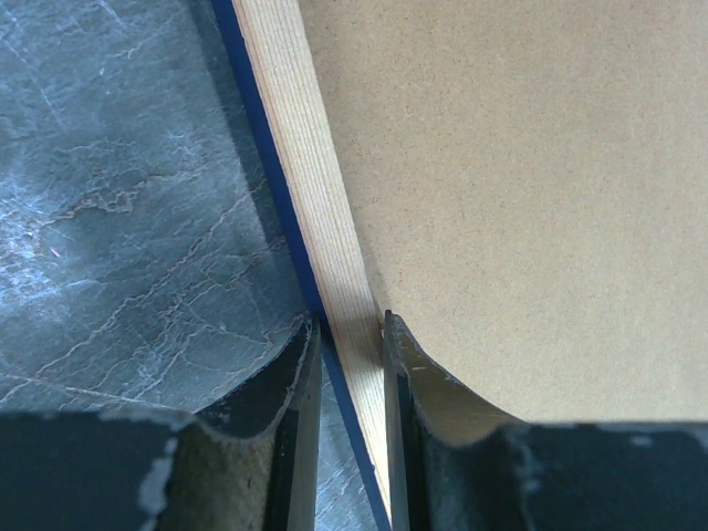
In this picture, how far from the camera is the spot at (568, 185)? (in meters)
=> 0.18
Range to the spot at (340, 196)? (in meters)
=> 0.13
Which has the lower depth value, the spot at (280, 382) or the spot at (278, 40)?
=> spot at (280, 382)
How far off is the spot at (445, 126) from the spot at (280, 382)? (in meters)
=> 0.10
